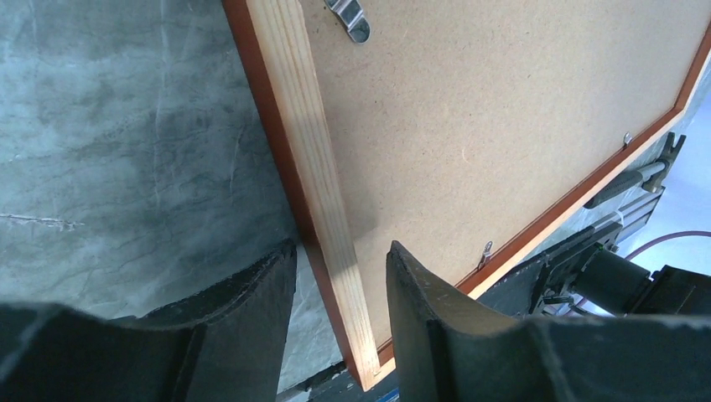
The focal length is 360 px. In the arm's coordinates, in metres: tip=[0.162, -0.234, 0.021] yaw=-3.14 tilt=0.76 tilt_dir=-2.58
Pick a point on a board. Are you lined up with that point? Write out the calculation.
Board: pixel (448, 127)
Going straight down, the gripper lands at: (339, 245)
Offset right in the picture ≈ 0.062 m
Offset up in the picture ≈ 0.038 m
Picture right, in the arm's axes = (cos(yaw), sin(yaw)) = (cos(-3.14), sin(-3.14)) = (-1.000, -0.002)
Picture up, in the arm's axes = (-sin(yaw), cos(yaw)) = (0.002, -1.000)
Move = offset right × picture right + offset up × picture up = 0.062 × (-1.000, -0.002) + 0.038 × (0.002, -1.000) = (-0.062, -0.038) m
Target = tip + move = (0.162, -0.234) + (-0.062, -0.038) = (0.100, -0.272) m
Length of the move = √((-0.062)² + (-0.038)²) = 0.073 m
Lined up (within 0.02 m)? 0.073 ≥ 0.02, so no
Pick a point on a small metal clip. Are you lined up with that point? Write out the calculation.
Small metal clip: pixel (356, 20)
Going straight down, the gripper lands at: (339, 245)
Offset right in the picture ≈ 0.007 m
Offset up in the picture ≈ 0.083 m
Picture right, in the arm's axes = (cos(yaw), sin(yaw)) = (cos(-3.14), sin(-3.14)) = (-1.000, -0.002)
Picture up, in the arm's axes = (-sin(yaw), cos(yaw)) = (0.002, -1.000)
Move = offset right × picture right + offset up × picture up = 0.007 × (-1.000, -0.002) + 0.083 × (0.002, -1.000) = (-0.007, -0.083) m
Target = tip + move = (0.162, -0.234) + (-0.007, -0.083) = (0.155, -0.317) m
Length of the move = √((-0.007)² + (-0.083)²) = 0.083 m
Lined up (within 0.02 m)? 0.083 ≥ 0.02, so no
